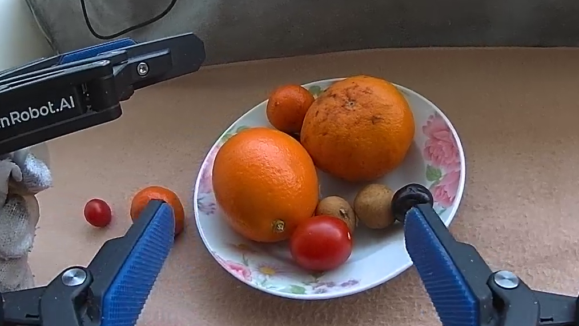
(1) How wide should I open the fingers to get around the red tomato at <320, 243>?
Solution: 33 mm.
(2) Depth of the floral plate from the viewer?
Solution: 210 mm.
